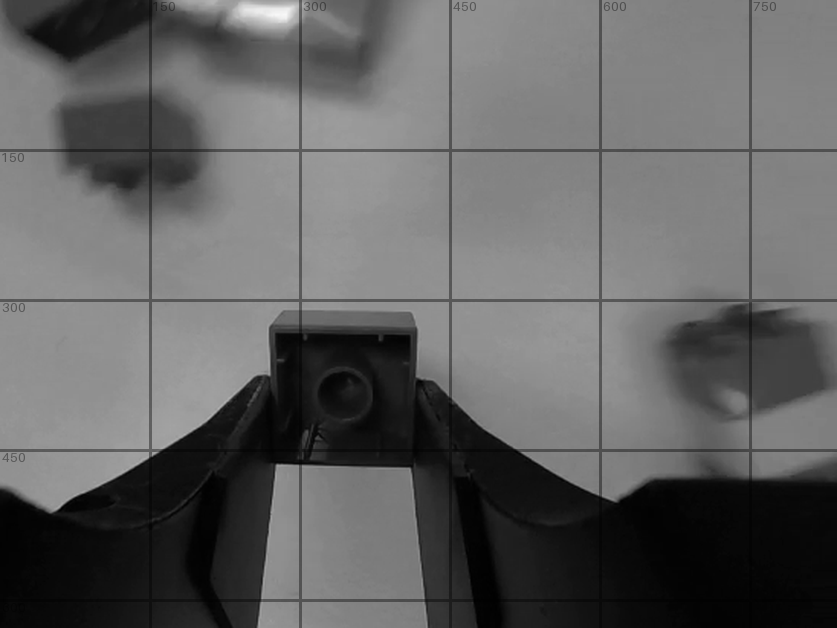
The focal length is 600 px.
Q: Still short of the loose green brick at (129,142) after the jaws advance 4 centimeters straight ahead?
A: yes
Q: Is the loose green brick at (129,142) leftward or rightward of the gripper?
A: To center on the loose green brick at (129,142), the arm must translate left.
